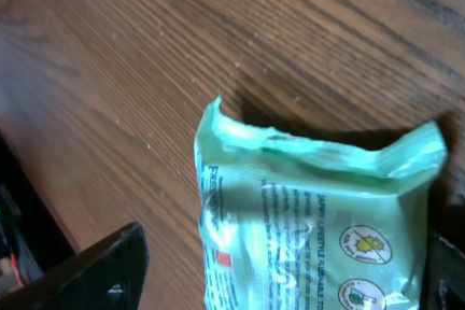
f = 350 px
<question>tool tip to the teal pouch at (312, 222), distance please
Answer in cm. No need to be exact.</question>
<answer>1 cm.</answer>
